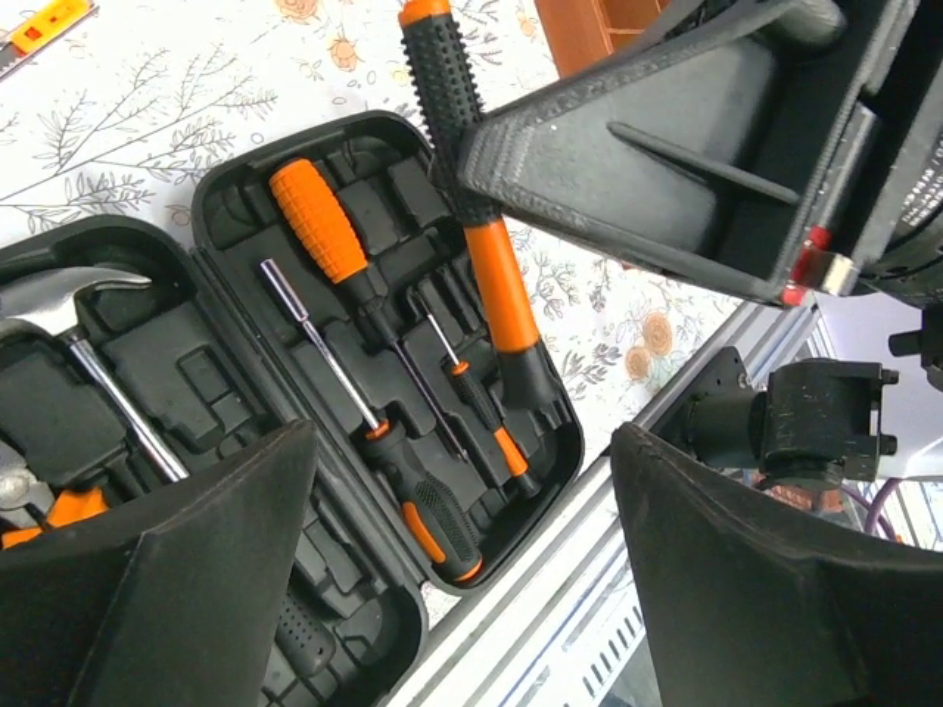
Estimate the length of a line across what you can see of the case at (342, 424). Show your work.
Real size ≈ 22.6 cm
Opposite edges: (197, 188), (443, 587)
Apparent size = √((443 - 197)² + (587 - 188)²) = 469 px
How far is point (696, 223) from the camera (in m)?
0.139
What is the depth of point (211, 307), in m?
0.249
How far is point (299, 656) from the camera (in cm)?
26.1
